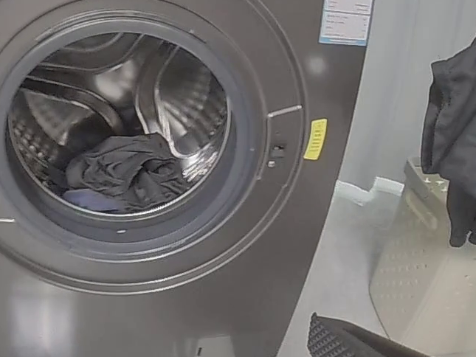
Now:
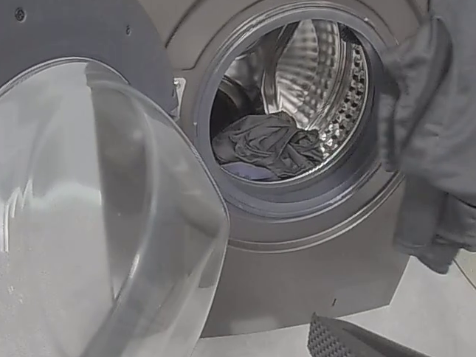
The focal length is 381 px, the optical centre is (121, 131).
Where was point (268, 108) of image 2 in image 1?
[148, 128]
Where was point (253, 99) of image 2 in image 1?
[129, 118]
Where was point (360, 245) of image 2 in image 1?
[221, 293]
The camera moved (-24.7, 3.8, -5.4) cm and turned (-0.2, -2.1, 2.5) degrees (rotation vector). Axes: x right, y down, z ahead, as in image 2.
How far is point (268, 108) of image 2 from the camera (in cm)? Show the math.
Same point in image 1: (148, 128)
Lens distortion: too large to triangulate
Estimated depth ≈ 81.1 cm
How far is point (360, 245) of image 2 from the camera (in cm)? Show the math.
Same point in image 1: (221, 293)
Lens distortion: too large to triangulate
Estimated depth ≈ 61.2 cm
